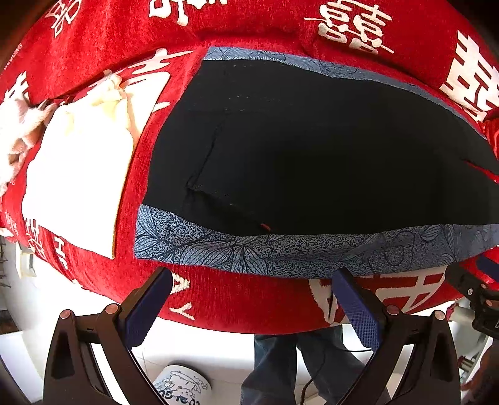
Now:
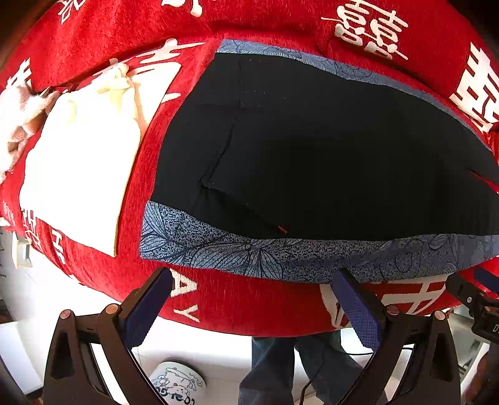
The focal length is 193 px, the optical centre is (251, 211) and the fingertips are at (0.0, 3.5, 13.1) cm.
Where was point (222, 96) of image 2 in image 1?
[208, 102]
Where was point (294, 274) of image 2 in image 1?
[278, 269]
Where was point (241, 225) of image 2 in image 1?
[231, 224]
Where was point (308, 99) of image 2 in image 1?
[291, 100]
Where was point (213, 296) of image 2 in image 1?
[205, 293]
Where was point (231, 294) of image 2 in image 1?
[222, 292]
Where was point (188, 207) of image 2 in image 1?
[177, 209]
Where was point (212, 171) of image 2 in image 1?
[198, 175]
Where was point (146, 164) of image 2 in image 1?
[139, 171]
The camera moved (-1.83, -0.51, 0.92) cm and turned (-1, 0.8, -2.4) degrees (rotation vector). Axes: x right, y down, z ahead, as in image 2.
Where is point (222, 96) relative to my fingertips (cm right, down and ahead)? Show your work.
Match in image 1: (208, 102)
Lens distortion: too large to triangulate
Depth ≈ 21.2 cm
Right of the camera ≈ -3.7 cm
Down from the camera ≈ -14.8 cm
From the fingertips = (right, down, depth) − fingertips = (-3.7, -14.8, 21.2) − (0.0, 3.5, 13.1) = (-3.7, -18.3, 8.1) cm
If I closed now, would that point be between the fingertips? no
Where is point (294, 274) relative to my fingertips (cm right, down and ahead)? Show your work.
Match in image 1: (278, 269)
Lens distortion: small
With the camera's turn undone = (278, 269) rotated by (1, -0.8, 2.4) degrees = (273, 266)
Shift in x = 273 − 294 = -21 px
Pixels from centre = 273 − 251 = 22 px
Depth = (focal length × move right − pixels from centre × move ahead) ÷ shift = (193 × (-1.83) − 22 × 0.92) ÷ (-21) = (-353.19 − 20.24) ÷ (-21) = -373.43 ÷ (-21) = 17.8 cm
Right of the camera ≈ 4.2 cm
Down from the camera ≈ 6.1 cm
From the fingertips = (right, down, depth) − fingertips = (4.2, 6.1, 17.8) − (0.0, 3.5, 13.1) = (4.2, 2.6, 4.7) cm
If I closed now, would that point be between the fingertips? no
